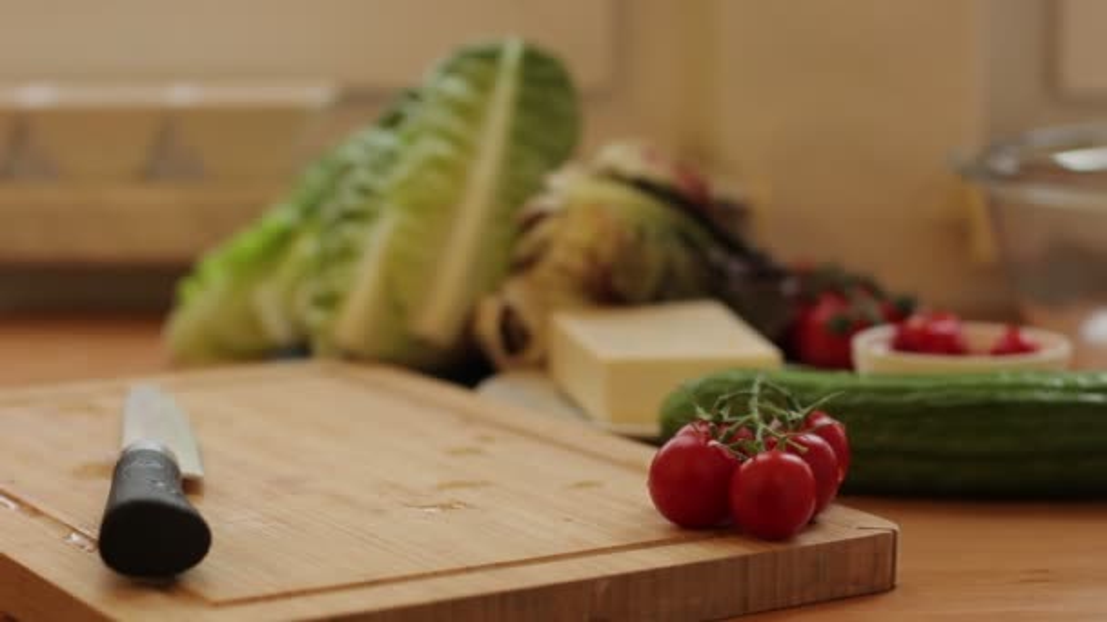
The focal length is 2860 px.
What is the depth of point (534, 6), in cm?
187.1
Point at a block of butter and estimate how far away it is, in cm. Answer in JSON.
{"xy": [647, 353], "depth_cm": 132.0}
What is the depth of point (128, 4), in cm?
187.4
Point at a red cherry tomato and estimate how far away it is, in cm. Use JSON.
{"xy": [692, 481], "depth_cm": 104.4}
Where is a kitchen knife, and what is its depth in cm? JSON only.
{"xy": [153, 491], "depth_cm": 98.6}
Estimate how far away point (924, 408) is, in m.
1.166
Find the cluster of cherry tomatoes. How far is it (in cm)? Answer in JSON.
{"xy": [751, 468], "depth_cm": 103.4}
